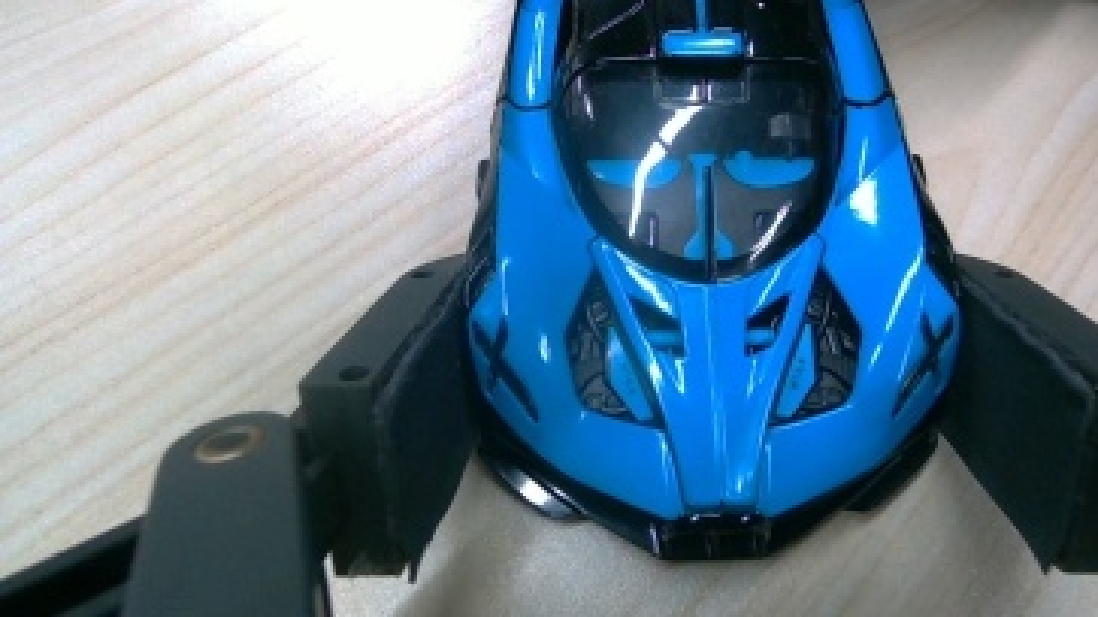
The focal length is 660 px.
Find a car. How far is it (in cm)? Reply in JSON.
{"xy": [709, 276], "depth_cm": 7.9}
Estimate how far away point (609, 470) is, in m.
0.074
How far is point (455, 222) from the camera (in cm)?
12.1
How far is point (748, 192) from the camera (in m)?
0.084
